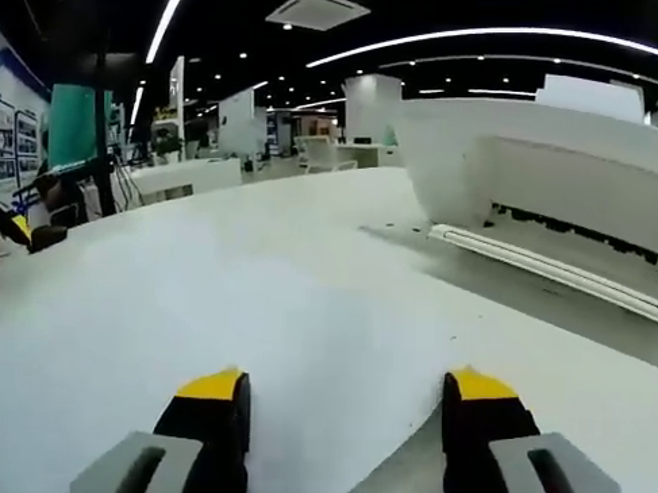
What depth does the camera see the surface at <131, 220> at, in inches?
~16.8 in

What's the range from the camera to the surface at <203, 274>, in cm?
~23.0 cm

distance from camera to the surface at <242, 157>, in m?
~2.459 m

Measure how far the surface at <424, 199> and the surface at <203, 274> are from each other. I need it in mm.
~253 mm

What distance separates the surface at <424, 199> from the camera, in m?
~0.319 m

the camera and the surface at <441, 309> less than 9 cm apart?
no

